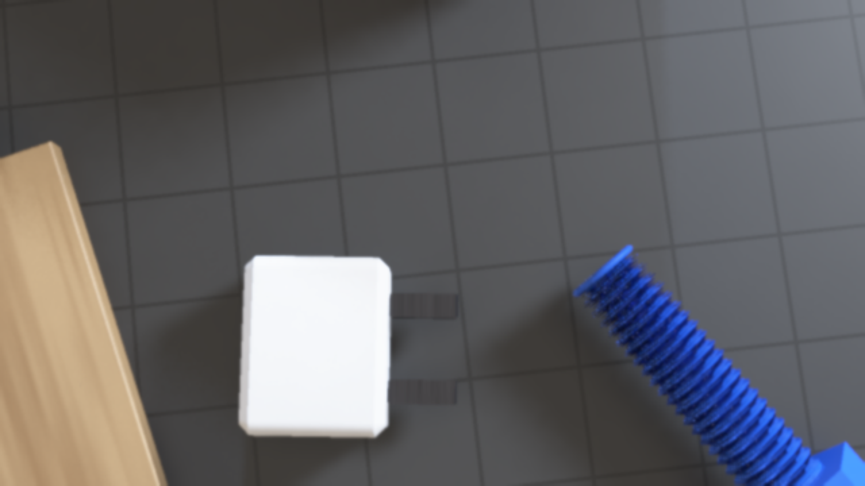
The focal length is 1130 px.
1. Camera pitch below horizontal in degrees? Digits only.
82
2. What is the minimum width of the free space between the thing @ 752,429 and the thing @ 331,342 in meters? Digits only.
0.029
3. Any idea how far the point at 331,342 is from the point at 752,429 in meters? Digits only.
0.105
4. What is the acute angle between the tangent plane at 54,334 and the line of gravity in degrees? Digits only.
90
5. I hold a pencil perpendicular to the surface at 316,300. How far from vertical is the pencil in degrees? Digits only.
0
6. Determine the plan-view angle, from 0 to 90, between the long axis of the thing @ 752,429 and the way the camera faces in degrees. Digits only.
41
